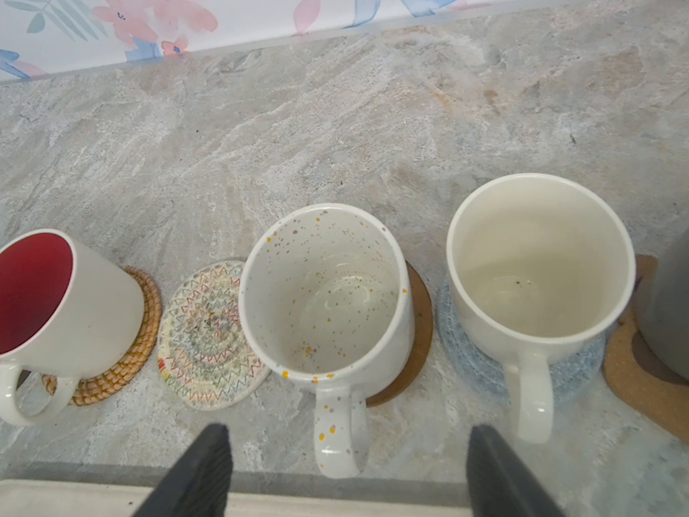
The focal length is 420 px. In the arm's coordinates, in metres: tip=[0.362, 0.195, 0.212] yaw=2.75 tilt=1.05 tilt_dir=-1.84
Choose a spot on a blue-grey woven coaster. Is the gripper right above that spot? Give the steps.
Blue-grey woven coaster: pixel (480, 371)
Spot straight below the gripper: (411, 478)
Gap right in the image ≈ 0.050 m
Gap up in the image ≈ 0.055 m
Image right, in the arm's axes = (cos(yaw), sin(yaw)) = (cos(2.75), sin(2.75)) = (-0.924, 0.382)
Image up, in the arm's axes = (-sin(yaw), cos(yaw)) = (-0.382, -0.924)
Move = gap right · image right + gap up · image up = 0.050 · (-0.924, 0.382) + 0.055 · (-0.382, -0.924) = (-0.067, -0.032) m
New position = tip + move = (0.362, 0.195) + (-0.067, -0.032) = (0.295, 0.163) m
Distance to move = √((-0.067)² + (-0.032)²) = 0.074 m
Lined up (within 0.02 m)? 0.074 ≥ 0.02, so no
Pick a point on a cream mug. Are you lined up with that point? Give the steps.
Cream mug: pixel (513, 288)
Spot straight below the gripper: (411, 478)
Gap right in the image ≈ 0.081 m
Gap up in the image ≈ 0.104 m
Image right, in the arm's axes = (cos(yaw), sin(yaw)) = (cos(2.75), sin(2.75)) = (-0.924, 0.382)
Image up, in the arm's axes = (-sin(yaw), cos(yaw)) = (-0.382, -0.924)
Move = gap right · image right + gap up · image up = 0.081 · (-0.924, 0.382) + 0.104 · (-0.382, -0.924) = (-0.115, -0.065) m
New position = tip + move = (0.362, 0.195) + (-0.115, -0.065) = (0.247, 0.130) m
Distance to move = √((-0.115)² + (-0.065)²) = 0.132 m
Lined up (within 0.02 m)? 0.132 ≥ 0.02, so no
